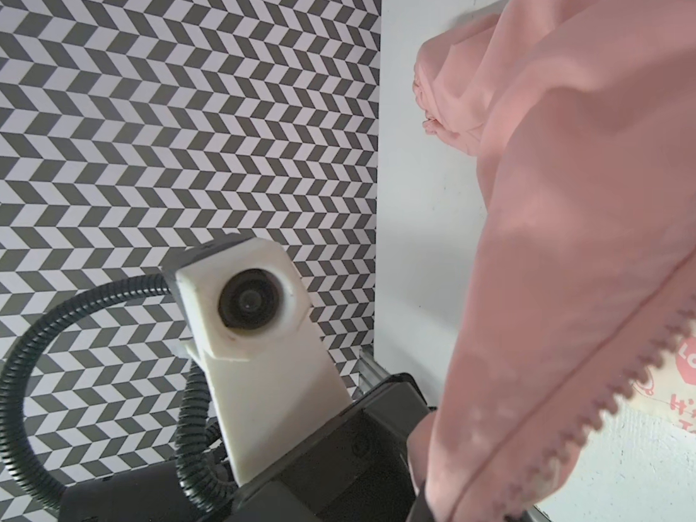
**Question:** please estimate depth for point (x=122, y=219)
No need to be exact.
**Answer:** 62 centimetres.

**Question:** Estimate the camera's range to point (x=394, y=384). No need to be exact.
**Answer:** 20 centimetres.

**Question:** I'd like to know the distance between point (x=120, y=130) and point (x=409, y=193). No need to be exact.
**Answer:** 39 centimetres.

